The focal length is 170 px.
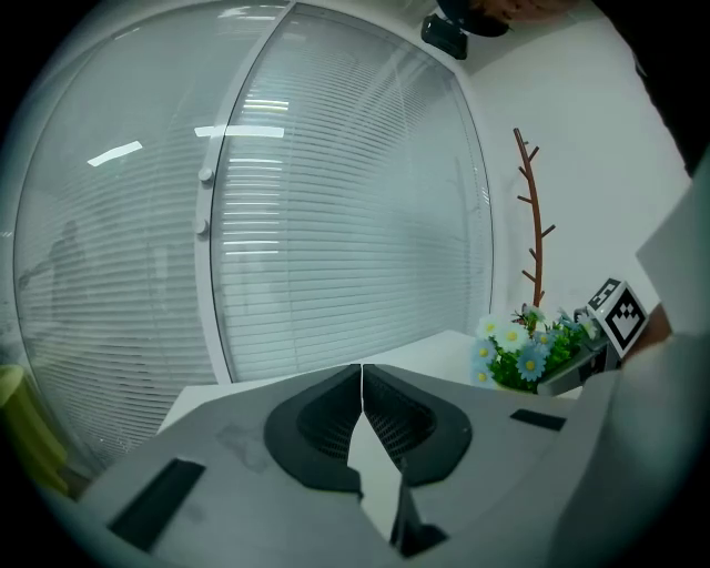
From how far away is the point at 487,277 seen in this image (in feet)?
2.194

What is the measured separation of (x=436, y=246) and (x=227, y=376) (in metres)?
0.648

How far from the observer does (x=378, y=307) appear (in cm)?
42.5

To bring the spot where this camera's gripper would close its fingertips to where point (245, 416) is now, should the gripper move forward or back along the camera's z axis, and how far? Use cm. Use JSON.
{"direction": "back", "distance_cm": 6.1}

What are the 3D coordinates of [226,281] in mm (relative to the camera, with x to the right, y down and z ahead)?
(-241, -3, 268)

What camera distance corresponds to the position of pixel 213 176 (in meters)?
0.227

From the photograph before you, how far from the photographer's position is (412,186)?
433 mm

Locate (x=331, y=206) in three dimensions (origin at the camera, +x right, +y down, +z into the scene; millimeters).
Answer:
(-54, -165, 343)

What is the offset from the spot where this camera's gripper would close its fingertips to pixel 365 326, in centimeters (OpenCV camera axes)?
(1.6, 5.8, 30.4)

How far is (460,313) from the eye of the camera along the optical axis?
0.602m

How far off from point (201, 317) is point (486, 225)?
40.31 inches

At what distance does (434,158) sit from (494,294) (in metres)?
0.675

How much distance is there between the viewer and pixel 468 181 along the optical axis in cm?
56.2

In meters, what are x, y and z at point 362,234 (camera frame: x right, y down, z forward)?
(0.015, -0.113, 0.383)

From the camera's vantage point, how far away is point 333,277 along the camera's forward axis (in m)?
0.364

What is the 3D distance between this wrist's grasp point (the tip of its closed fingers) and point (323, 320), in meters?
0.268

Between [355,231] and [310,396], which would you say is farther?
[355,231]

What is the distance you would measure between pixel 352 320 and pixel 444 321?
36.9cm

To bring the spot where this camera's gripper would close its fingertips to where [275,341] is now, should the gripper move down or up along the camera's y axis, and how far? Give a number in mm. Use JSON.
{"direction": "down", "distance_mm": 69}

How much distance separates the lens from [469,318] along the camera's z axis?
2.105ft

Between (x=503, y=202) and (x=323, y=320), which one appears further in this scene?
(x=503, y=202)

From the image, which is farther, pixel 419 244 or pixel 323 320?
pixel 419 244

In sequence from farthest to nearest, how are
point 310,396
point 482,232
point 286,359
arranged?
point 482,232
point 286,359
point 310,396

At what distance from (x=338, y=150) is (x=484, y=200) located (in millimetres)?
702

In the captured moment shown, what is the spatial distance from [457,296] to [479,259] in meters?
0.226

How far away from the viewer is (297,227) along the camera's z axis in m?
0.318

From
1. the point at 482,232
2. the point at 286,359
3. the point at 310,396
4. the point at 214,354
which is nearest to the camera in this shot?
the point at 310,396
